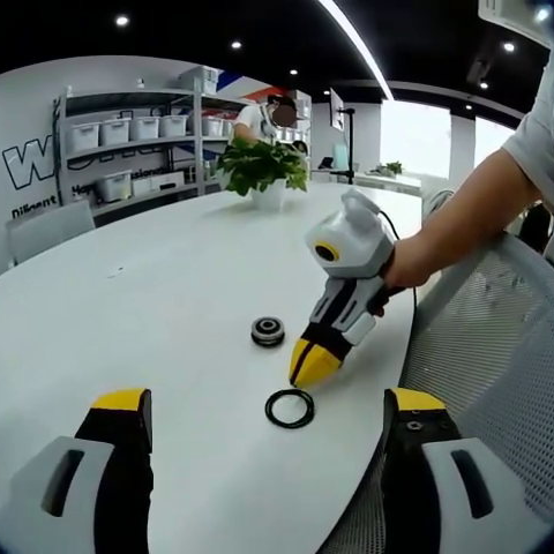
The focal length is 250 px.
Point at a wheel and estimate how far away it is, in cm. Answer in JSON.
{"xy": [268, 331], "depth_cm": 29.7}
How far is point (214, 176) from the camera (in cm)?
269.3
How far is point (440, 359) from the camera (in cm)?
24.8
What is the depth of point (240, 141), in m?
0.858
